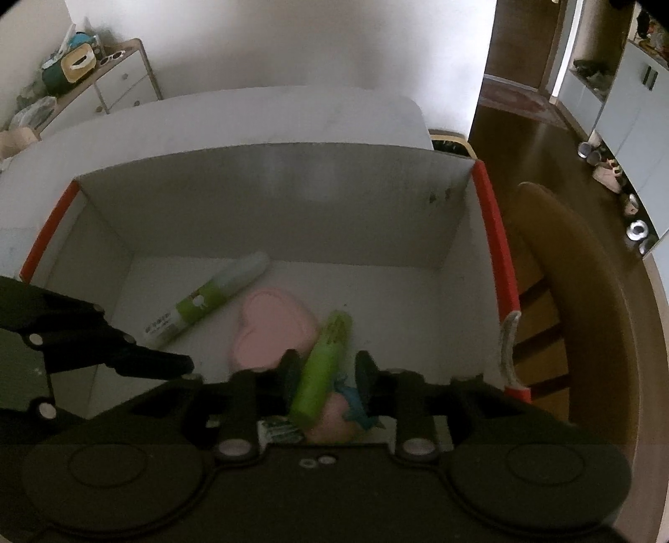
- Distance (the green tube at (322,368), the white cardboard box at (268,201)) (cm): 10.3
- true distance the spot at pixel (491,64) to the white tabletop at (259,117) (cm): 246.0
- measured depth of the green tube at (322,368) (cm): 15.8
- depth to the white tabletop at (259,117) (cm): 34.7
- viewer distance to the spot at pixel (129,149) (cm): 35.6
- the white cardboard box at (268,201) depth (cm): 18.2
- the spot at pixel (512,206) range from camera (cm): 28.1
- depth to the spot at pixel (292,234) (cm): 20.5
